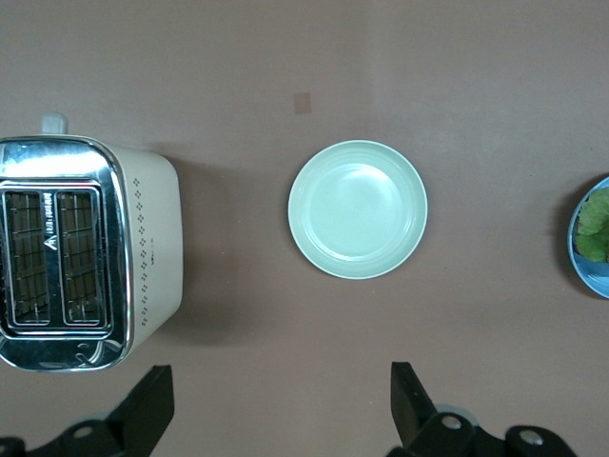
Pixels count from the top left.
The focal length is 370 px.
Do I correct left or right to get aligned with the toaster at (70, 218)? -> Left
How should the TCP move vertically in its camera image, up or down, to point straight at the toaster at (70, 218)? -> Up
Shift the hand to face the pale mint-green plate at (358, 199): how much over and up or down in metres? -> Right by 0.084 meters, up by 0.077 meters
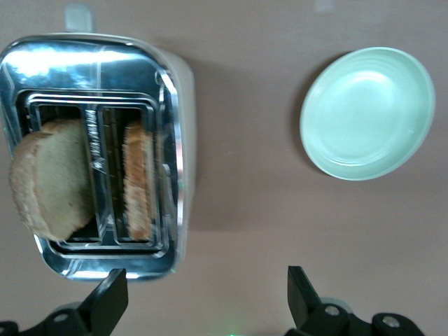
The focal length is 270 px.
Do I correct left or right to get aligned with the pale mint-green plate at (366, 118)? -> Right
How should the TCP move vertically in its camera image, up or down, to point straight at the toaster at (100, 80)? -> Up
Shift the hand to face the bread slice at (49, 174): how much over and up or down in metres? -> Left by 0.135 meters, up by 0.054 meters
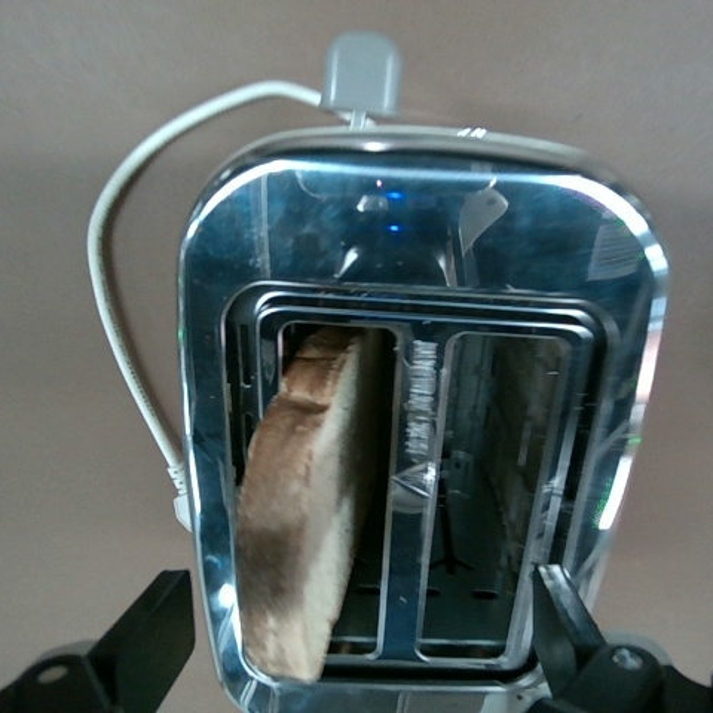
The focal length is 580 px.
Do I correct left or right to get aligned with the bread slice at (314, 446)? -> Left
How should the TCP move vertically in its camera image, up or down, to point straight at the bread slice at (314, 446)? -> Up
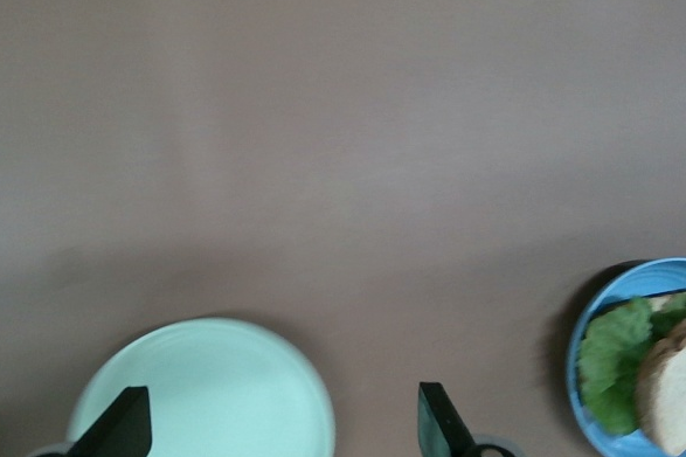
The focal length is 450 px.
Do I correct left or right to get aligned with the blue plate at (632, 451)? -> Right
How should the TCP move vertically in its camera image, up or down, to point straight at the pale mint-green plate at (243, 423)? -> Down
